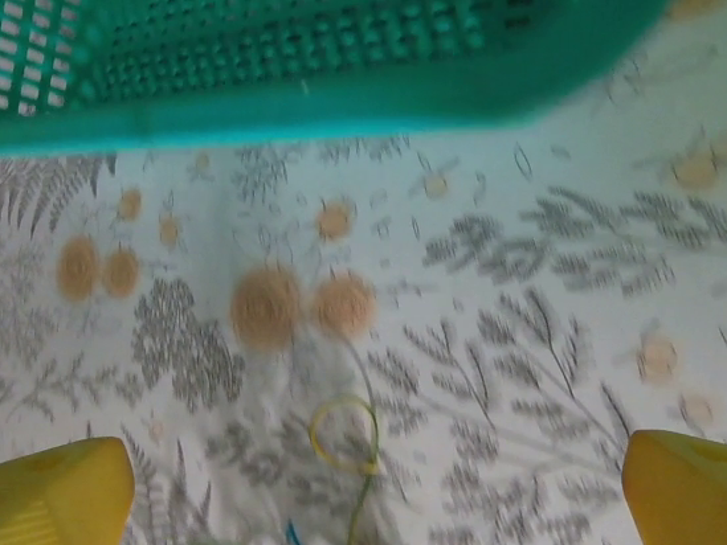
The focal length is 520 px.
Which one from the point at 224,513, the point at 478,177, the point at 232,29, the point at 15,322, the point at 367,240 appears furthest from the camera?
the point at 15,322

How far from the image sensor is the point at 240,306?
24.9cm

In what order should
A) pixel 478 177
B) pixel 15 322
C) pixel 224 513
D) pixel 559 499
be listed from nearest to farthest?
pixel 559 499 → pixel 478 177 → pixel 224 513 → pixel 15 322

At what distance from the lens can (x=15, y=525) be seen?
0.067 metres

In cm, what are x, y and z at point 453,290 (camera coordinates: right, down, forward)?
(3.5, 0.7, 19.9)

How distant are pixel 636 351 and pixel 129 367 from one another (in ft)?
0.810

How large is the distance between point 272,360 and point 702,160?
0.606 ft

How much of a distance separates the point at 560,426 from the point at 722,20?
145 mm

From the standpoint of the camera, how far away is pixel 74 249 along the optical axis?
0.316m

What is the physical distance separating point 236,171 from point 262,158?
1.7 cm

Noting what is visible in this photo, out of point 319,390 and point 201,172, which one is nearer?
point 319,390

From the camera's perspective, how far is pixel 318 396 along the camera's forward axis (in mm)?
224

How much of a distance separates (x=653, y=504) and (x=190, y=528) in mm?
228

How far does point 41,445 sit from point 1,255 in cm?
13.4

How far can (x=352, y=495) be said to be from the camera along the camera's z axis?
8.32 inches

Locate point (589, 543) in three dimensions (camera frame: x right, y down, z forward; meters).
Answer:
(0.074, 0.089, 0.169)

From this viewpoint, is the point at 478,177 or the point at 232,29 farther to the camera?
the point at 232,29

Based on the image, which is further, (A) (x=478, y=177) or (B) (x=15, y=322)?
(B) (x=15, y=322)

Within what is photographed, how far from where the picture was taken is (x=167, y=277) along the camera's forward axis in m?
0.275

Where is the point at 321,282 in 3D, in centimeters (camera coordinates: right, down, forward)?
(-1.9, 0.4, 22.8)

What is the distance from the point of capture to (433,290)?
0.667 ft

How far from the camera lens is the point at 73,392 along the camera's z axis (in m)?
0.304

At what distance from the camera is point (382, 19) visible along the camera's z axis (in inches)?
8.73
